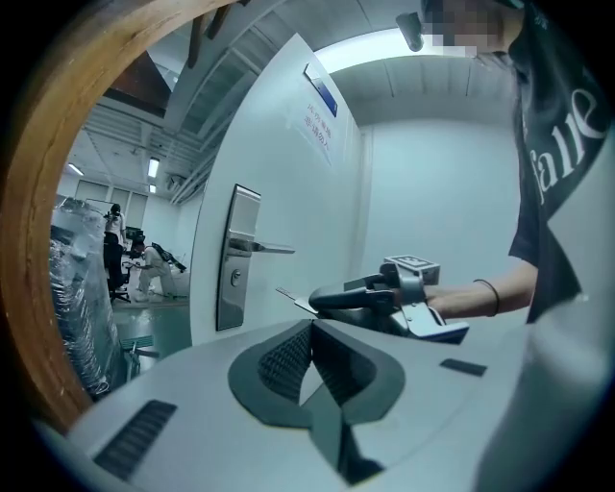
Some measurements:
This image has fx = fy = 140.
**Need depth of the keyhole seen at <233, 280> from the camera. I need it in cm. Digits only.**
30.3

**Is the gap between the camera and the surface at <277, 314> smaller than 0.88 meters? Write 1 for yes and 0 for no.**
1

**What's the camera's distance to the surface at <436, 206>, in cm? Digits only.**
72.1

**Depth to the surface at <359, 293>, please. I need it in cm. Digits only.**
17.1

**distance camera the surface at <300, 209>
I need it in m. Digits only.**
0.478

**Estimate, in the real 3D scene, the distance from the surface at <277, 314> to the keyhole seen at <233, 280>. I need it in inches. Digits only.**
8.2

